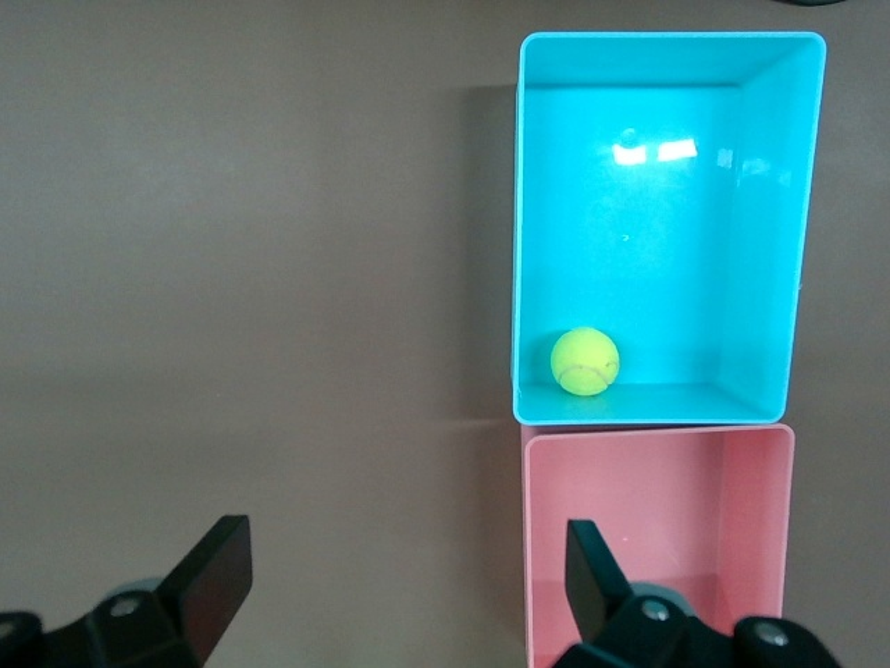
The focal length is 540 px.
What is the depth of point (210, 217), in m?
0.540
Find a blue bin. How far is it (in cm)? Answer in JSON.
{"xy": [665, 145], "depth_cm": 53.1}
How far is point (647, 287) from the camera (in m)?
0.554
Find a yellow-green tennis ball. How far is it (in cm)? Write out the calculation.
Position in the image: (586, 365)
Endpoints: (560, 337), (608, 386)
Span in pixels = sqrt((608 - 560)^2 + (386 - 337)^2) = 69 px
True span ≈ 6.4 cm
Depth = focal length * true span / span in pixels = 540 * 6.4 / 69 = 50.1 cm
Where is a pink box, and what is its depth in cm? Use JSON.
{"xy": [687, 504], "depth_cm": 58.9}
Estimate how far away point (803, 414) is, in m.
0.574
